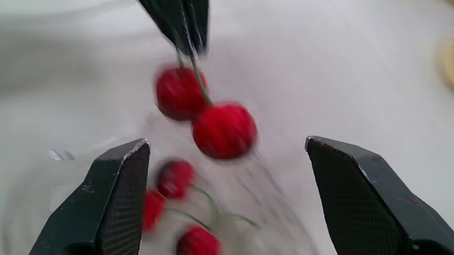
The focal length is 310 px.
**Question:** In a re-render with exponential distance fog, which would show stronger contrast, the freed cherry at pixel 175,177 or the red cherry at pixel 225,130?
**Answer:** the red cherry

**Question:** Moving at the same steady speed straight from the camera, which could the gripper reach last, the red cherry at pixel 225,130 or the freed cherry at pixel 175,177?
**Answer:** the freed cherry

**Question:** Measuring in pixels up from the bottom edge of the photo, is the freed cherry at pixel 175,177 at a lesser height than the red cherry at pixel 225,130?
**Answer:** yes

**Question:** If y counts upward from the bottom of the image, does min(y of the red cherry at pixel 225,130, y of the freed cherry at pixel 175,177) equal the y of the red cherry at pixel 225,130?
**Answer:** no

